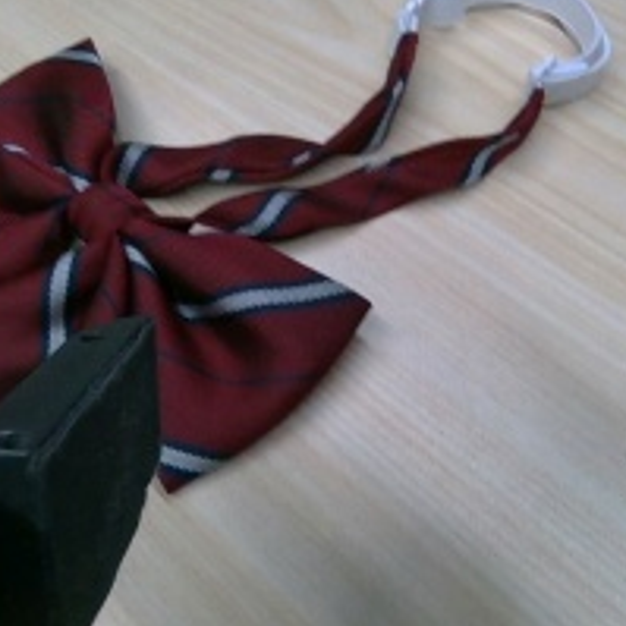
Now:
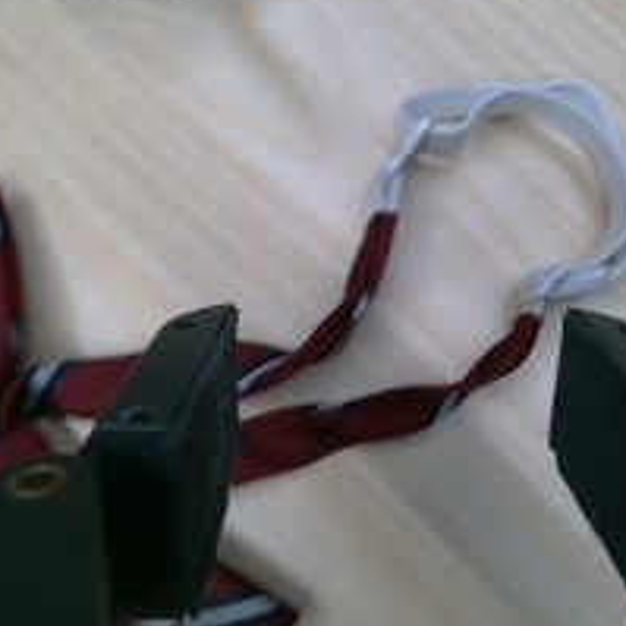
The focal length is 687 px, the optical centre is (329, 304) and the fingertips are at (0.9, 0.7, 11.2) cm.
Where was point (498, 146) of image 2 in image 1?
[487, 26]
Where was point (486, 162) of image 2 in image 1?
[479, 34]
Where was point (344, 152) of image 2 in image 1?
[368, 32]
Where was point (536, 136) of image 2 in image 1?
[515, 18]
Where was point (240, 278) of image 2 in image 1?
[292, 108]
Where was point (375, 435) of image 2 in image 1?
[423, 190]
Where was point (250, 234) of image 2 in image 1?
[298, 82]
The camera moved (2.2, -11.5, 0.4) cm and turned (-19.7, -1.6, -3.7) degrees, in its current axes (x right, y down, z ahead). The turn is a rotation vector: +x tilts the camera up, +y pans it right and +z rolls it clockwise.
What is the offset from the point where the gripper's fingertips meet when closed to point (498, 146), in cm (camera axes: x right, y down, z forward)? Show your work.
Match in image 1: (487, 26)
Lens distortion: small
With the camera's turn undone = (487, 26) rotated by (19.7, 1.6, 3.7) degrees = (579, -297)
Parallax in y = -297 - 146 = -443 px
Pixels from centre = -297 - 304 = -601 px
Depth = (focal length * move down - pixels from centre * move ahead) / parallax = (687 * (-11.5) - (-601) * 0.4) / (-443) = (-7900.5 - (-240.4)) / (-443) = -7660.1 / (-443) = 17.3 cm
Right of the camera = (x - centre x) * depth / focal length = (498 - 329) * 17.3 / 687 = 4.3 cm
Down from the camera = (y - centre y) * depth / focal length = (146 - 304) * 17.3 / 687 = -4.0 cm
Offset = (right, down, depth) - fingertips = (4.3, -4.0, 17.3) - (0.9, 0.7, 11.2) = (3.4, -4.7, 6.1) cm
Between the fingers? no
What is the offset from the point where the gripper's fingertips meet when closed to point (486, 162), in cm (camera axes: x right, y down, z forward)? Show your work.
Match in image 1: (479, 34)
Lens distortion: small
With the camera's turn undone = (479, 34) rotated by (19.7, 1.6, 3.7) degrees = (567, -285)
Parallax in y = -285 - 162 = -447 px
Pixels from centre = -285 - 304 = -589 px
Depth = (focal length * move down - pixels from centre * move ahead) / parallax = (687 * (-11.5) - (-589) * 0.4) / (-447) = (-7900.5 - (-235.6)) / (-447) = -7664.9 / (-447) = 17.1 cm
Right of the camera = (x - centre x) * depth / focal length = (486 - 329) * 17.1 / 687 = 3.9 cm
Down from the camera = (y - centre y) * depth / focal length = (162 - 304) * 17.1 / 687 = -3.5 cm
Offset = (right, down, depth) - fingertips = (3.9, -3.5, 17.1) - (0.9, 0.7, 11.2) = (3.0, -4.2, 5.9) cm
Between the fingers? no
